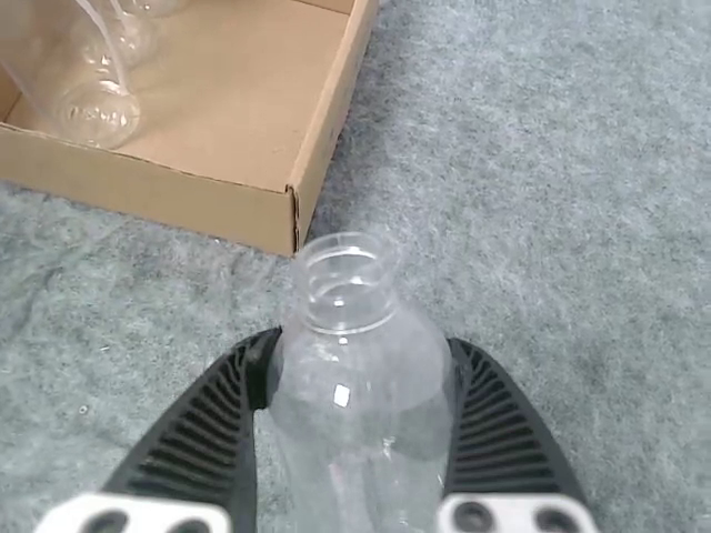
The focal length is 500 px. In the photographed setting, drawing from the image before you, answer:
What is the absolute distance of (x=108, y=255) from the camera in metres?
0.225

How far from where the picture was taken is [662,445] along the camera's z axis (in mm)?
218

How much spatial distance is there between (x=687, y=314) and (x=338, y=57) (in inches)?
8.15

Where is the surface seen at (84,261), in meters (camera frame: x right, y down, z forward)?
(-0.125, -0.003, 0.223)

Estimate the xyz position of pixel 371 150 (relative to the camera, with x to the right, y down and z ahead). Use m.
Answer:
(0.003, -0.063, 0.270)

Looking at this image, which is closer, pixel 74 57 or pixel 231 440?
pixel 231 440

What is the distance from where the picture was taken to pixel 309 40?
0.296m

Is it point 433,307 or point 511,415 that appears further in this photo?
point 433,307

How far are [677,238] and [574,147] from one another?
73mm

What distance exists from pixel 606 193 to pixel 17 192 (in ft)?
0.972

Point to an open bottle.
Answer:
(349,300)

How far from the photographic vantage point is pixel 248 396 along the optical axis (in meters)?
0.113

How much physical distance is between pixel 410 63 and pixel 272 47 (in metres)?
0.081

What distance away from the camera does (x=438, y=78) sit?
0.299 m

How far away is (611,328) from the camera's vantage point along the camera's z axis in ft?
0.789

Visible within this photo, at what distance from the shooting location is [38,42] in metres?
0.248

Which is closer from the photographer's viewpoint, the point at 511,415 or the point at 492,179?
the point at 511,415

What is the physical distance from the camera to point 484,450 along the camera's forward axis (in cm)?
9.2

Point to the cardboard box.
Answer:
(167, 190)
